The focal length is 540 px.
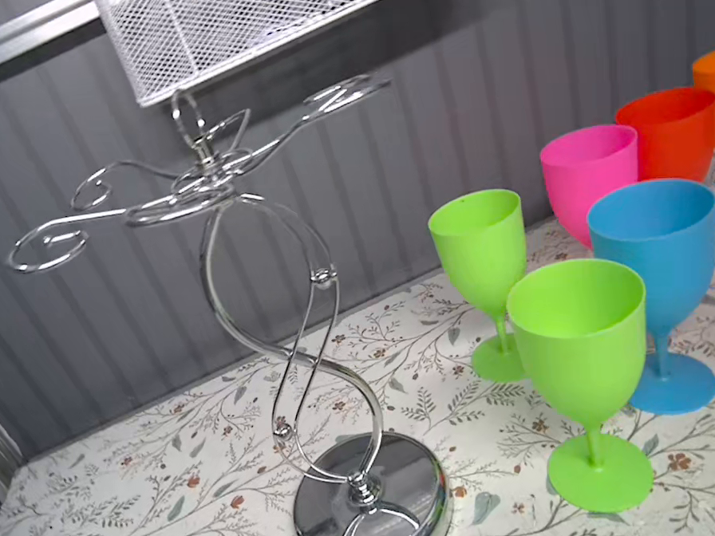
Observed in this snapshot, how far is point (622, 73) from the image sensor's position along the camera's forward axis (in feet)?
2.638

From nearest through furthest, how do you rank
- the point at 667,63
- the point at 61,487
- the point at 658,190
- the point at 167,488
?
1. the point at 658,190
2. the point at 167,488
3. the point at 61,487
4. the point at 667,63

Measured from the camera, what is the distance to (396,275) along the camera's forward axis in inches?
32.37

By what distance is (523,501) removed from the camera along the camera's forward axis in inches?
17.81

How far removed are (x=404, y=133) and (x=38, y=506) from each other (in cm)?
65.9

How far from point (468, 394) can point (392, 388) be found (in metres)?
0.087

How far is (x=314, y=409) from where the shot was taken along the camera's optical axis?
62.0 cm

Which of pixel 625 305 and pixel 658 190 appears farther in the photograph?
pixel 658 190

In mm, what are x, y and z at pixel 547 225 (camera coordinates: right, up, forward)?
(259, 52, 798)

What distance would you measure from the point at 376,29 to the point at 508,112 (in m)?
0.216

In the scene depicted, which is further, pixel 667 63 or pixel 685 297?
pixel 667 63

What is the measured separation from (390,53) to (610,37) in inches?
11.89

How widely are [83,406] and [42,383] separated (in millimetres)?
67

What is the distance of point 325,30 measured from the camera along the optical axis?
667 mm

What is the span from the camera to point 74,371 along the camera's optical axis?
73.1 cm

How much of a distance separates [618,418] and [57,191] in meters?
0.656

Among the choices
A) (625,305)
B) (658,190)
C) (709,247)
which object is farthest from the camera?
(658,190)

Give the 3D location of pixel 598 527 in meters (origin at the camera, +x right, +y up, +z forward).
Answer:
(0.178, -0.183, 0.417)

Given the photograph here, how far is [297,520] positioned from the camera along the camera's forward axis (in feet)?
1.544

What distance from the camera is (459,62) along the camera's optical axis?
0.733 metres

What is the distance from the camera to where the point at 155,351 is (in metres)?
0.756

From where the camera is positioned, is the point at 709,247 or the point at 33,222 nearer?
the point at 709,247

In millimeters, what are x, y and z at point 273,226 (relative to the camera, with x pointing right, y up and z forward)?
(-120, 51, 740)
